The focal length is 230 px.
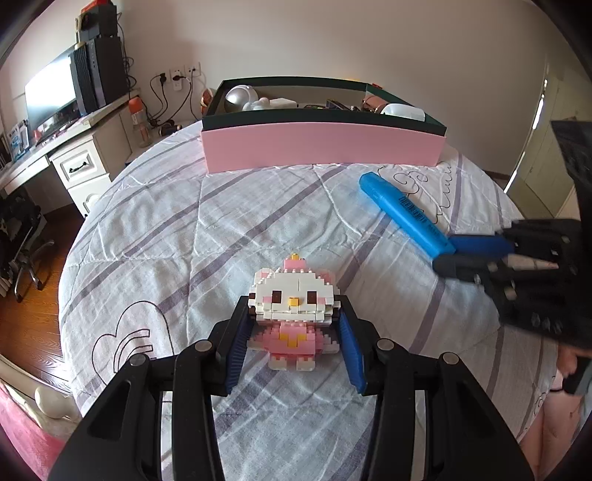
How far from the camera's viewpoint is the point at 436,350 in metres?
0.102

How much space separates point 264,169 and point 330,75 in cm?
124.5

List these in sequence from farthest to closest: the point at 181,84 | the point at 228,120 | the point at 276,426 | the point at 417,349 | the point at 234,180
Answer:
the point at 181,84 → the point at 234,180 → the point at 228,120 → the point at 417,349 → the point at 276,426

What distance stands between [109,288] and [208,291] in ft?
0.252

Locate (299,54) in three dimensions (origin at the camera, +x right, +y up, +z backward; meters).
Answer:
(0.049, 1.027, -0.921)

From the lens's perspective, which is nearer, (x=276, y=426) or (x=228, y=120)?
(x=276, y=426)

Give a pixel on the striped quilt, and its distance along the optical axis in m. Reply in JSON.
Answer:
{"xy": [156, 236], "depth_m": 0.150}

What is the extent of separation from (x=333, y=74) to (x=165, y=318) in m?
1.414

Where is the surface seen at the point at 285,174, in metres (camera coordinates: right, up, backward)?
(-0.005, 0.065, -0.208)

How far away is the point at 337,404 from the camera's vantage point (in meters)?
0.086

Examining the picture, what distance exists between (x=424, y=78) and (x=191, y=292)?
5.825 ft

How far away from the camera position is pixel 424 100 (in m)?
1.186

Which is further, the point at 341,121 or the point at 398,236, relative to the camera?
the point at 341,121

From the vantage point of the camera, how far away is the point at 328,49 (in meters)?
0.910

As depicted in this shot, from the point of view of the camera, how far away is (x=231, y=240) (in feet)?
0.497

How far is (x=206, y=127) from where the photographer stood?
176 mm

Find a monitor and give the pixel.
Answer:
(48, 100)

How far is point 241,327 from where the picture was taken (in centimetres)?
8.8

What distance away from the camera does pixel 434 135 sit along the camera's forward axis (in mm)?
213
